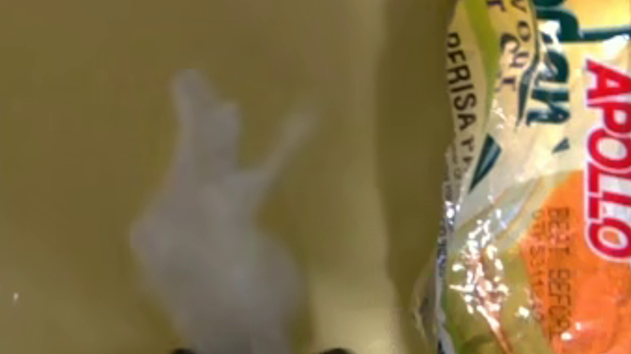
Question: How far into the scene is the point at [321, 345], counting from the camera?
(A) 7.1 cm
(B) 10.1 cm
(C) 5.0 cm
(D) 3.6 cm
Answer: (B)

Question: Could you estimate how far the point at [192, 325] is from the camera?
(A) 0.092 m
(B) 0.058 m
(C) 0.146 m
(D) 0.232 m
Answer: (A)

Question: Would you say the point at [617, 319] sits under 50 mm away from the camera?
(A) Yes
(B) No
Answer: (B)

